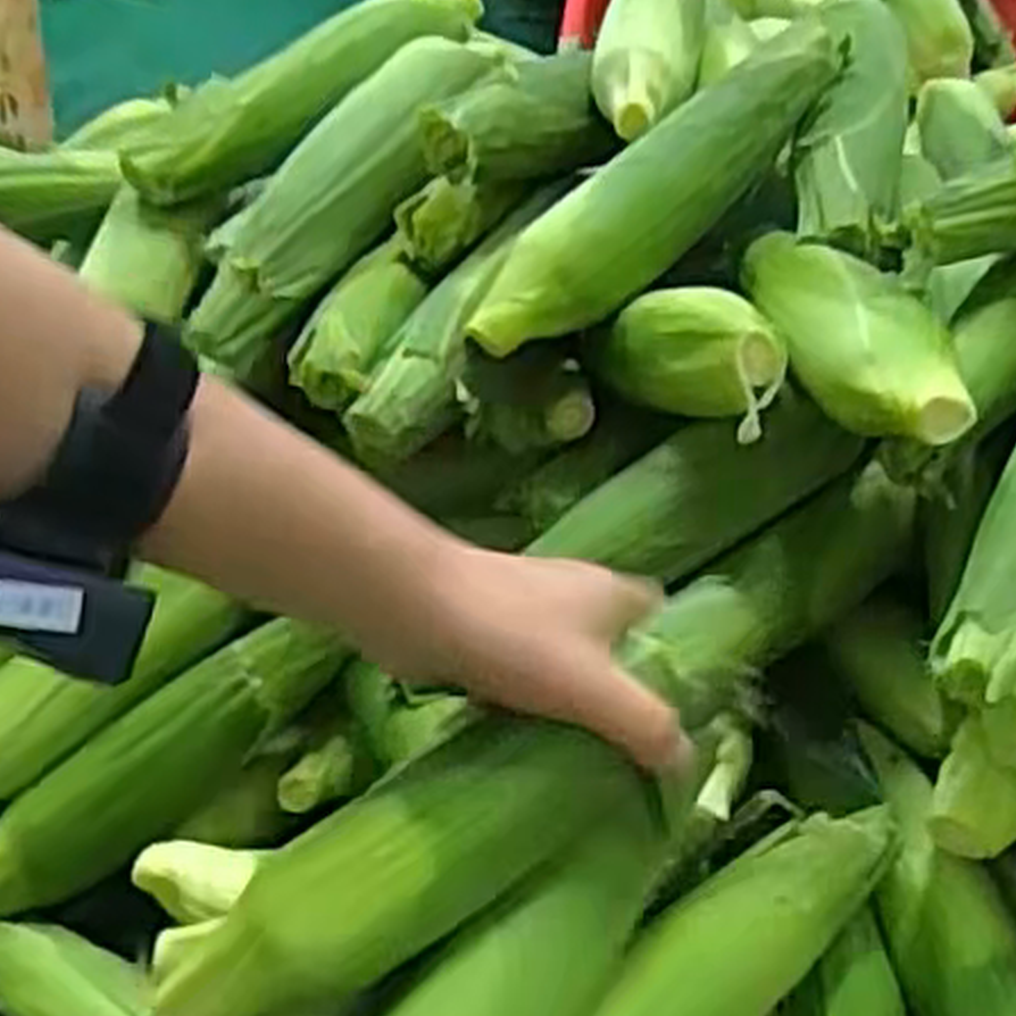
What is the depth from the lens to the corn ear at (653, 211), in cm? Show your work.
Edge pixels: (470, 341), (837, 45)
Real size parallel to the image plane ~ 22.0 cm
Size in pixels = sqrt((837 - 470)**2 + (341 - 45)**2) = 471 px
Focal length ~ 1420 px
Distance = focal length * real size / size in pixels = 1420 * 22.0 / 471 = 66.3 cm
